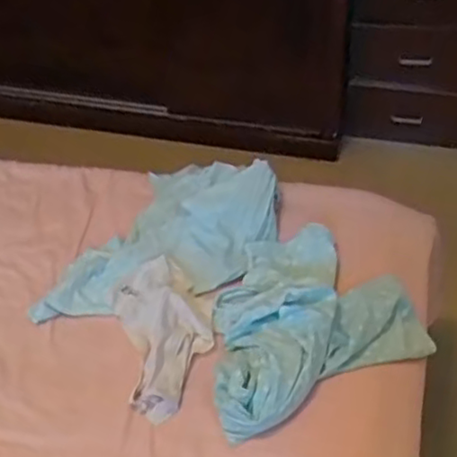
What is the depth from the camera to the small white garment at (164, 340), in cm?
103.5
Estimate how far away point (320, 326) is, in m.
1.004
